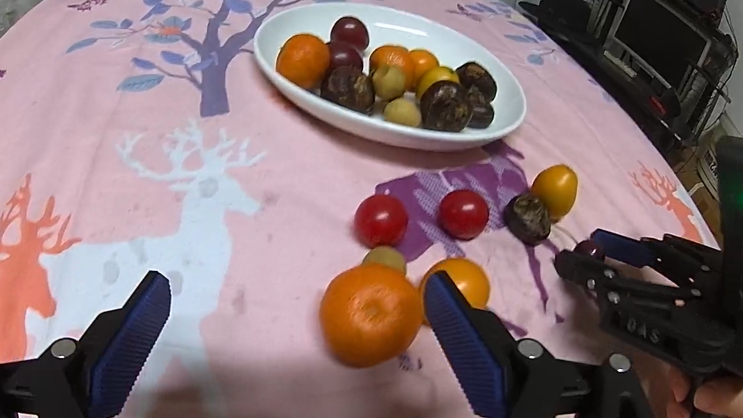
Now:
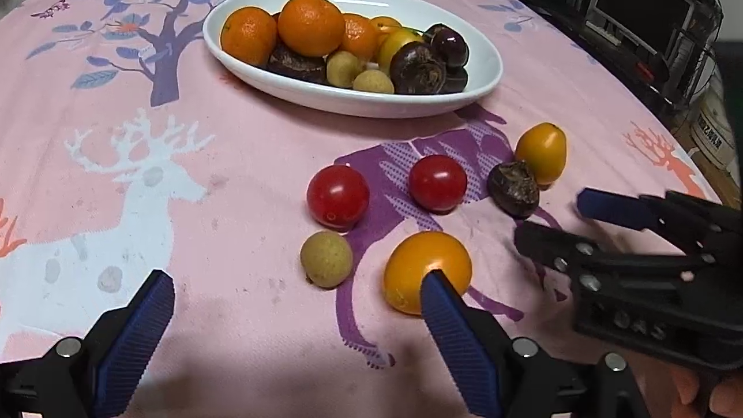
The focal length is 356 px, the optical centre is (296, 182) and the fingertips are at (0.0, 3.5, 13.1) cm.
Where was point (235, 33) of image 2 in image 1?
[290, 58]
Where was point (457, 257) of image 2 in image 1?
[478, 281]
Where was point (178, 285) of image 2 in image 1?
[236, 291]
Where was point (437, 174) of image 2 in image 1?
[464, 206]
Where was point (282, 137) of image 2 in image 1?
[329, 159]
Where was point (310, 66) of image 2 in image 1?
[353, 92]
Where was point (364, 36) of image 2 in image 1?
[404, 68]
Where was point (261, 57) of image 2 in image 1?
[312, 82]
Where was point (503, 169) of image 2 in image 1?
[519, 202]
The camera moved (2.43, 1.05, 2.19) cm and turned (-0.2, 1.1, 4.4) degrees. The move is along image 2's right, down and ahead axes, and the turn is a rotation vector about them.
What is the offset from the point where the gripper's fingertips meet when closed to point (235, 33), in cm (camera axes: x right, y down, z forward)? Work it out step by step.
In image 1: (290, 58)
Lens distortion: too large to triangulate
Depth ≈ 22.2 cm
Right of the camera ≈ -4.1 cm
Down from the camera ≈ -10.0 cm
From the fingertips = (right, down, depth) - fingertips = (-4.1, -10.0, 22.2) - (0.0, 3.5, 13.1) = (-4.1, -13.5, 9.1) cm
Would the fingertips close on that exact spot? no
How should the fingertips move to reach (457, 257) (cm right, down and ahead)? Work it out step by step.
In image 1: (478, 281)
Lens distortion: too large to triangulate
Depth ≈ 13.1 cm
Right of the camera ≈ 6.5 cm
Down from the camera ≈ 3.0 cm
From the fingertips = (right, down, depth) - fingertips = (6.5, 3.0, 13.1) - (0.0, 3.5, 13.1) = (6.5, -0.5, 0.0) cm
Would the fingertips close on that exact spot? no
